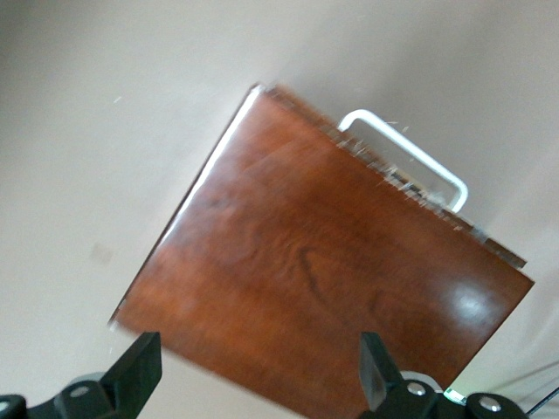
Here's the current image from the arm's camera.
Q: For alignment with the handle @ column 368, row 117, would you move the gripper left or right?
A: Right!
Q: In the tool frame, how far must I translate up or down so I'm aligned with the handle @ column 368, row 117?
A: 17.4 centimetres up.
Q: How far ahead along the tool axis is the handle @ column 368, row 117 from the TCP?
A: Approximately 35.1 centimetres.
